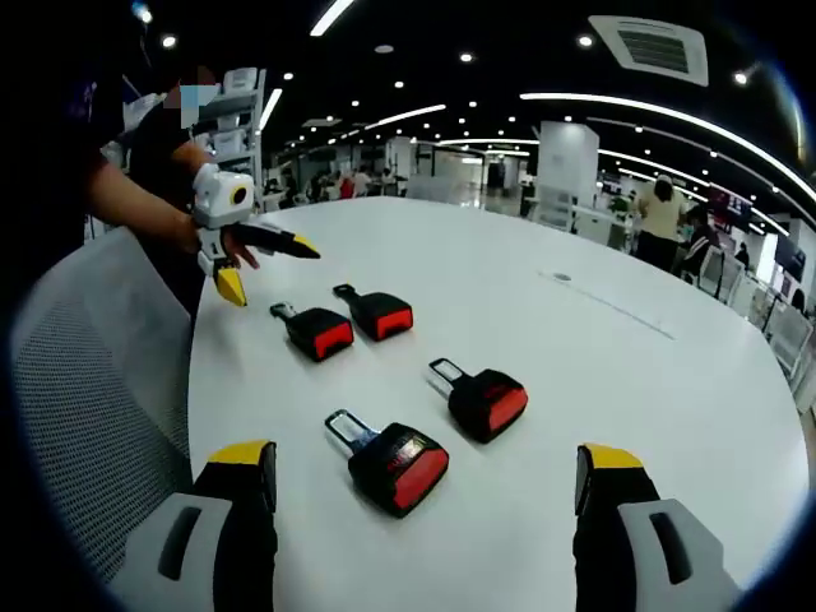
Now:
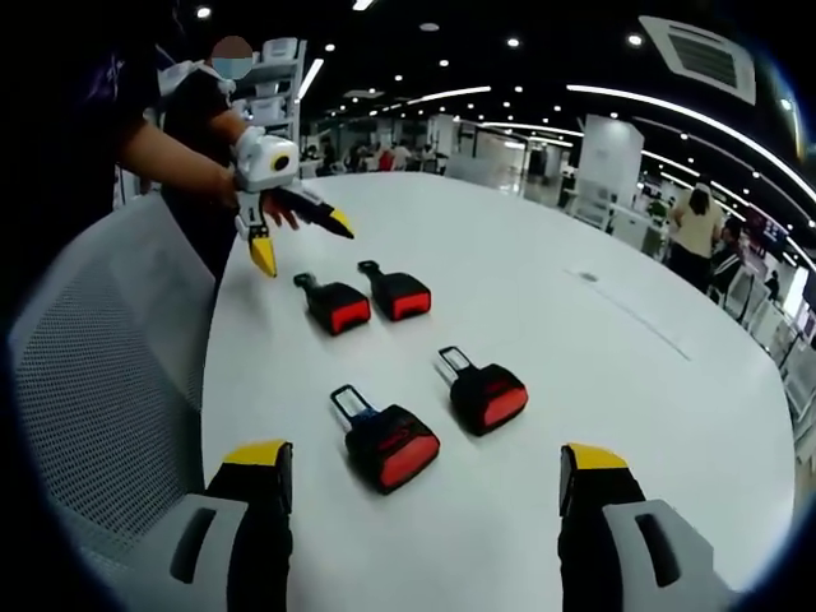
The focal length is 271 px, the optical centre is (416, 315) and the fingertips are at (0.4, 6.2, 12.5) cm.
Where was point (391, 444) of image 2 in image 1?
[399, 463]
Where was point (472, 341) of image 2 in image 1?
[459, 351]
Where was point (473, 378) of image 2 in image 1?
[469, 386]
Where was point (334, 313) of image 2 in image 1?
[317, 339]
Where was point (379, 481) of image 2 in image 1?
[393, 504]
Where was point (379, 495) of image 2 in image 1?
[393, 519]
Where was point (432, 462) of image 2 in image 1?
[444, 476]
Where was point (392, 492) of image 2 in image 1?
[407, 514]
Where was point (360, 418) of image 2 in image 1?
[359, 442]
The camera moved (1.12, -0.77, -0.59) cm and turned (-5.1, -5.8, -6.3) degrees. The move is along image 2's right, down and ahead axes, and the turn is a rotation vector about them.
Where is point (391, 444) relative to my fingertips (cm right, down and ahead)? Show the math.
Same point in image 1: (399, 463)
Lens distortion: noticeable, but triangulation still works here
Without the rotation = (399, 463) rotated by (5.1, 5.8, 6.3) degrees = (412, 431)
Disparity in x = 412 - 391 = 21 px
Pixels from centre = 412 - 416 = -4 px
Depth = (focal length * move right - pixels from centre * move ahead) / disparity = (271 * 1.12 - (-4) * (-0.59)) / 21 = (303.52 - 2.36) / 21 = 301.16 / 21 = 14.3 cm
Right of the camera ~ -1.4 cm
Down from the camera ~ 7.4 cm
From the fingertips = (right, down, depth) - fingertips = (-1.4, 7.4, 14.3) - (0.4, 6.2, 12.5) = (-1.8, 1.2, 1.8) cm
Would closing now pinch that exact spot? no
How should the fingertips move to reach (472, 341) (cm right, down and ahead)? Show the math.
Same point in image 1: (459, 351)
Lens distortion: small
Without the rotation = (459, 351) rotated by (5.1, 5.8, 6.3) degrees = (484, 333)
Disparity in x = 484 - 472 = 12 px
Pixels from centre = 484 - 416 = 68 px
Depth = (focal length * move right - pixels from centre * move ahead) / disparity = (271 * 1.12 - 68 * (-0.59)) / 12 = (303.52 - (-40.12)) / 12 = 343.64 / 12 = 28.6 cm
Right of the camera = (x - centre x) * depth / focal length = (472 - 416) * 28.6 / 271 = 5.9 cm
Down from the camera = (y - centre y) * depth / focal length = (341 - 315) * 28.6 / 271 = 2.7 cm
From the fingertips = (right, down, depth) - fingertips = (5.9, 2.7, 28.6) - (0.4, 6.2, 12.5) = (5.5, -3.5, 16.1) cm
Would closing now pinch that exact spot? no
